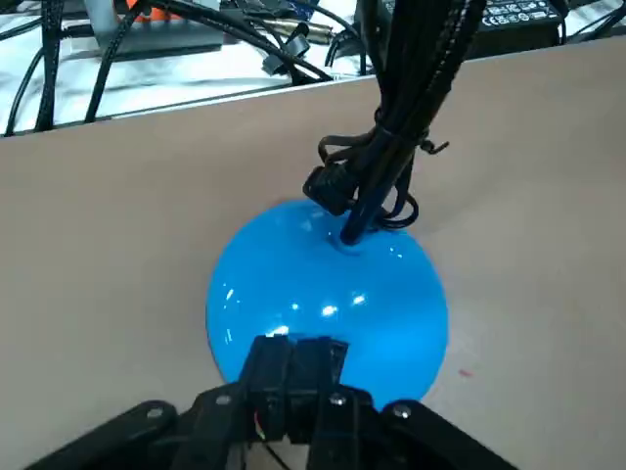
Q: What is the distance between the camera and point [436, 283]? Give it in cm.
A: 23.1 cm
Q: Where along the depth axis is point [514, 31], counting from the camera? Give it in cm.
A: 34.5 cm
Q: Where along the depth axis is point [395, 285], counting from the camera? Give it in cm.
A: 22.8 cm
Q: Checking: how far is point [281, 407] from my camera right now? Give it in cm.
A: 11.1 cm
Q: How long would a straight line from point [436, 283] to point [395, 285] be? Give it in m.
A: 0.026 m
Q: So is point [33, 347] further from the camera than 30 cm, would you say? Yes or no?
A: no
